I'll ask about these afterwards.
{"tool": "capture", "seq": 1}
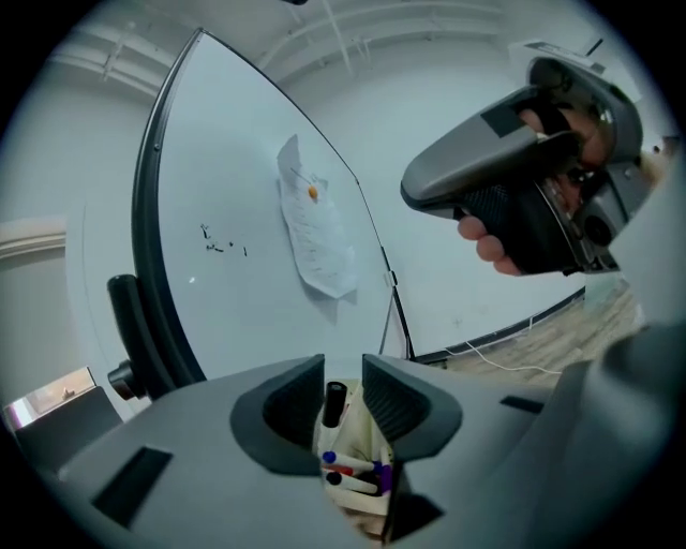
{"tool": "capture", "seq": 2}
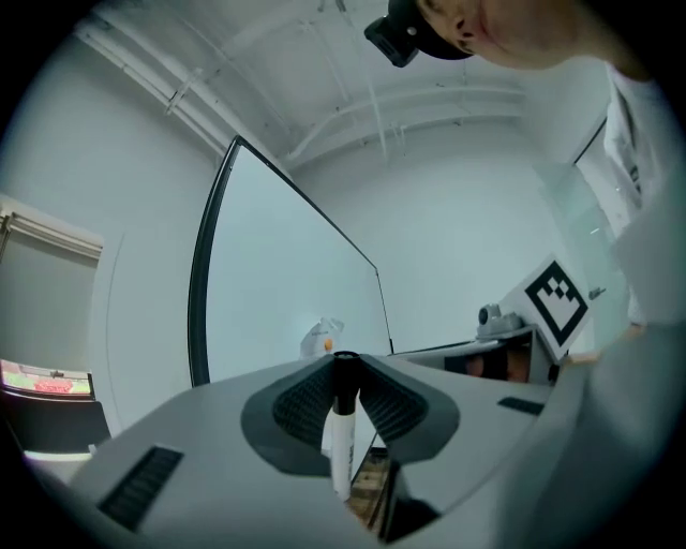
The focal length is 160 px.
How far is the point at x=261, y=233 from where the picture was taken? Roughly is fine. 269 millimeters
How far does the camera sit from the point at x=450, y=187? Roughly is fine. 1318 millimeters
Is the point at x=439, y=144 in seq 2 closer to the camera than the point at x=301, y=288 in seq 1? No
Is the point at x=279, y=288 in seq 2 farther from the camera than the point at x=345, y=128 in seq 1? No
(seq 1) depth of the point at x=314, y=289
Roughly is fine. 242 millimeters
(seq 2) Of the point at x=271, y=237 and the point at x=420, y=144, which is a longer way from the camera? The point at x=420, y=144
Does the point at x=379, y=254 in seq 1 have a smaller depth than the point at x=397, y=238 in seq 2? Yes
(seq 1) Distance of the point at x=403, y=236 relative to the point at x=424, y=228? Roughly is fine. 177 millimeters
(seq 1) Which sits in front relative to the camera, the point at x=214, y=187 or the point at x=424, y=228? The point at x=214, y=187
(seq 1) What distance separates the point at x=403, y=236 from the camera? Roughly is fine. 1186 millimeters
